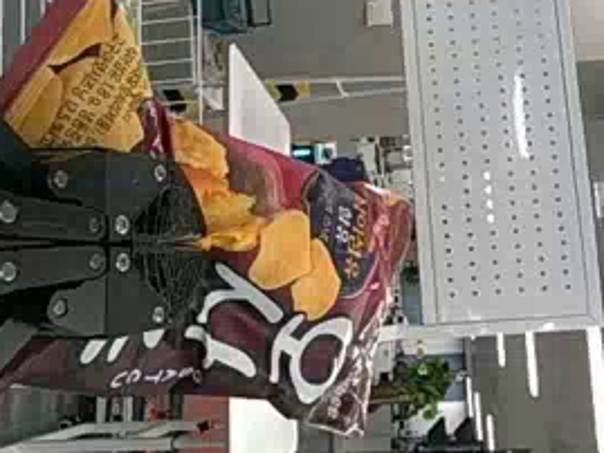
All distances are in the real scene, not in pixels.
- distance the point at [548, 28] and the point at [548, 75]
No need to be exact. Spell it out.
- fifty-nine millimetres
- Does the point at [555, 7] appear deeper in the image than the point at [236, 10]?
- no
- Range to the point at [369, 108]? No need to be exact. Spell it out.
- two thousand six hundred four millimetres
